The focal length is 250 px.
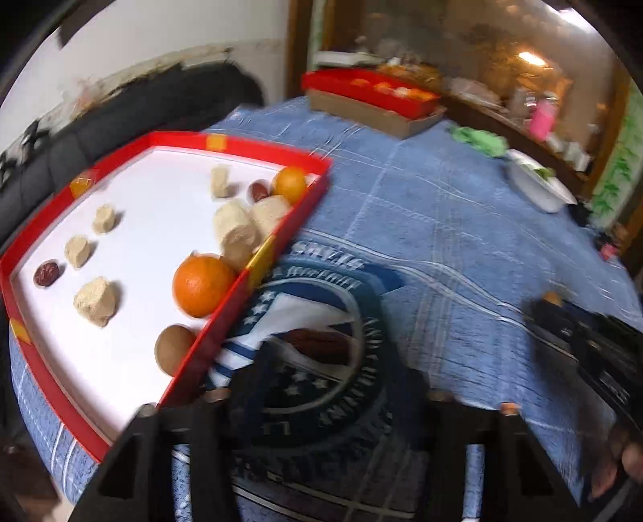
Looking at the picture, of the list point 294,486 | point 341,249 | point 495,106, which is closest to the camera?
point 294,486

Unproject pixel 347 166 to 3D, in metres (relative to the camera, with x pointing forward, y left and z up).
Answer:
(0.251, -0.027, 0.132)

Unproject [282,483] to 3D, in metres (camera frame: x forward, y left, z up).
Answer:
(0.084, 0.018, -0.090)

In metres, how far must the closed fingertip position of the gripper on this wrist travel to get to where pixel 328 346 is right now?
0.004

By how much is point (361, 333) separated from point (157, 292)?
0.125 metres

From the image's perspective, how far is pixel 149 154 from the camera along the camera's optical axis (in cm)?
23.4

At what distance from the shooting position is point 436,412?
0.216 ft

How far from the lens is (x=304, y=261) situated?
0.163m

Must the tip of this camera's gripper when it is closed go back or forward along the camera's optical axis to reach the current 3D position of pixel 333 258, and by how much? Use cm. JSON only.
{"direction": "forward", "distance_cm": 3.7}

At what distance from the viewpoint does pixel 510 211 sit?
0.817ft

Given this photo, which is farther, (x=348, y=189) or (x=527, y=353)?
(x=348, y=189)

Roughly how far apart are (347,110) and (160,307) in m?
0.413

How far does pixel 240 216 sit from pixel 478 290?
0.573ft

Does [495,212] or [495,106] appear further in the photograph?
[495,106]

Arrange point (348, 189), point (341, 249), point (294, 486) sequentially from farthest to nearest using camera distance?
1. point (348, 189)
2. point (341, 249)
3. point (294, 486)

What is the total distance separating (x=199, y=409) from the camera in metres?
0.066

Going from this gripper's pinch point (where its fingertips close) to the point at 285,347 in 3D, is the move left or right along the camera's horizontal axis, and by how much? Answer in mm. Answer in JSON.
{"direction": "left", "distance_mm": 19}

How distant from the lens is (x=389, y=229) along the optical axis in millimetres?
192

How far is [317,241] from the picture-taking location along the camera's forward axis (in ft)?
0.577

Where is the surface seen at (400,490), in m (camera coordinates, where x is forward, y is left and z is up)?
(0.084, -0.037, -0.098)

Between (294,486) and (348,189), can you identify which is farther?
(348,189)

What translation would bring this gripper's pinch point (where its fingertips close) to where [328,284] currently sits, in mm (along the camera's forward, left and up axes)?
(18, -3, 35)

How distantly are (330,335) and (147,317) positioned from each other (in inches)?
4.23

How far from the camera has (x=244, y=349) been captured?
0.122 metres

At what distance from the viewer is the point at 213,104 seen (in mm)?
821

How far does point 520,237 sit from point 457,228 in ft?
0.330

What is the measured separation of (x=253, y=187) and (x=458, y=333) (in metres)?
0.182
